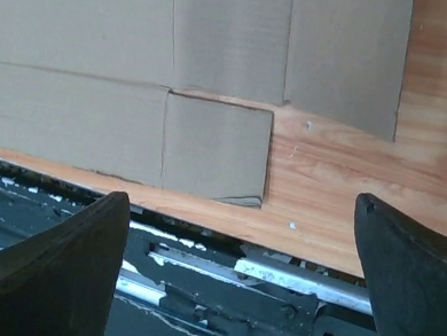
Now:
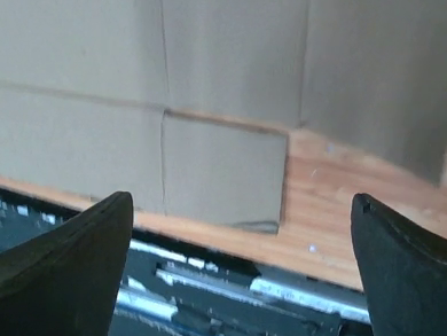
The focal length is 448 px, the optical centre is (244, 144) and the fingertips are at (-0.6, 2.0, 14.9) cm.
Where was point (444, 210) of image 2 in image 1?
[407, 185]
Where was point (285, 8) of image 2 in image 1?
[275, 0]
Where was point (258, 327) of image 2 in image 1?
[240, 313]
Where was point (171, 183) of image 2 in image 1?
[169, 158]
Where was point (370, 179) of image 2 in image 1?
[344, 154]
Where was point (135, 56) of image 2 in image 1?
[148, 41]
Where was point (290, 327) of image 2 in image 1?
[270, 311]
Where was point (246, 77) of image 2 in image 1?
[240, 59]
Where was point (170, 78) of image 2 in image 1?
[175, 61]
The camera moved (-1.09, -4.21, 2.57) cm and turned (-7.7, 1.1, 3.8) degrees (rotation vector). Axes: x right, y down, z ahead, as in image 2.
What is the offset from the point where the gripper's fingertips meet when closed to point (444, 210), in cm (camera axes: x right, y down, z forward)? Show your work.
Same point in image 1: (407, 185)
Lens distortion: small
Without the rotation = (407, 185) rotated by (7.7, -1.1, -3.8) degrees = (397, 114)
Parallax in y = 114 - 210 = -96 px
Pixels from centre = 114 - 144 = -30 px
Depth = (focal length · move down - pixels from centre · move ahead) / parallax = (448 · (-4.21) - (-30) · 2.57) / (-96) = (-1886.08 - (-77.1)) / (-96) = -1808.98 / (-96) = 18.8 cm
Right of the camera = (x - centre x) · depth / focal length = (444 - 244) · 18.8 / 448 = 8.4 cm
Down from the camera = (y - centre y) · depth / focal length = (210 - 144) · 18.8 / 448 = 2.8 cm
Offset = (right, down, depth) - fingertips = (8.4, 2.8, 18.8) - (-0.6, 2.0, 14.9) = (9.0, 0.8, 3.9) cm
Is that point where the fingertips would close? no
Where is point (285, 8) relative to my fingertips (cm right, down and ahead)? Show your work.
Same point in image 1: (275, 0)
Lens distortion: small
Without the rotation = (275, 0) rotated by (7.7, -1.1, -3.8) degrees = (256, -71)
Parallax in y = -71 - 8 = -79 px
Pixels from centre = -71 - 144 = -215 px
Depth = (focal length · move down - pixels from centre · move ahead) / parallax = (448 · (-4.21) - (-215) · 2.57) / (-79) = (-1886.08 - (-552.55)) / (-79) = -1333.53 / (-79) = 16.9 cm
Right of the camera = (x - centre x) · depth / focal length = (285 - 244) · 16.9 / 448 = 1.5 cm
Down from the camera = (y - centre y) · depth / focal length = (8 - 144) · 16.9 / 448 = -5.1 cm
Offset = (right, down, depth) - fingertips = (1.5, -5.1, 16.9) - (-0.6, 2.0, 14.9) = (2.1, -7.1, 2.0) cm
Is that point where the fingertips would close? no
